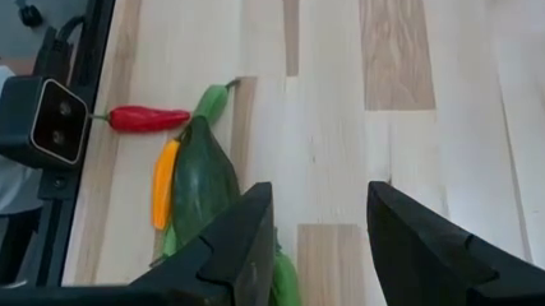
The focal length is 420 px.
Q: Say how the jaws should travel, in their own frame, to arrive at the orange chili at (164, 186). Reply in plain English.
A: Move the gripper 81 mm to the left, 62 mm down and 123 mm forward.
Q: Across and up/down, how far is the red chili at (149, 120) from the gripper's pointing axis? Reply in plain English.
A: Aligning the claw with the red chili at (149, 120) in the tool frame takes 97 mm to the left and 33 mm down.
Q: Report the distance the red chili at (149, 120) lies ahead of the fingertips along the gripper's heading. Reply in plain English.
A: 159 mm in the pointing direction.
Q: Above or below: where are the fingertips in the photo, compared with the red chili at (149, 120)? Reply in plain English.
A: In the photo, the fingertips are below the red chili at (149, 120).
